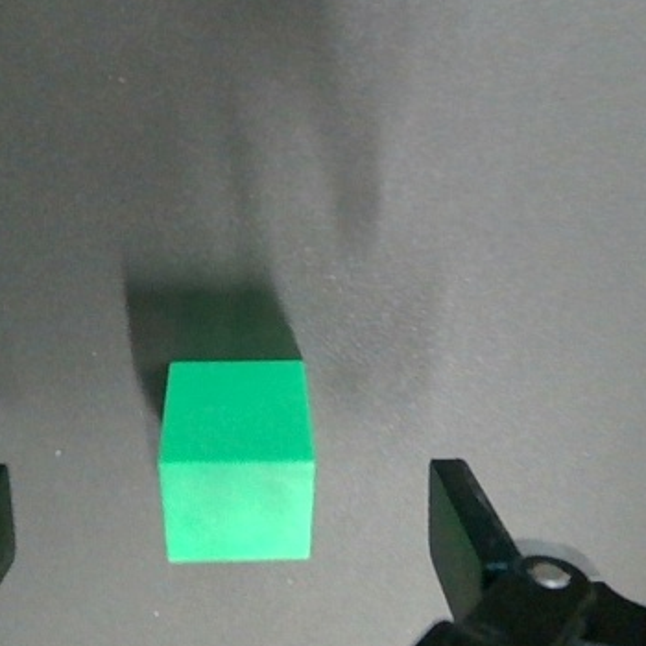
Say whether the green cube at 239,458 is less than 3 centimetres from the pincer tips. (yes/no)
yes
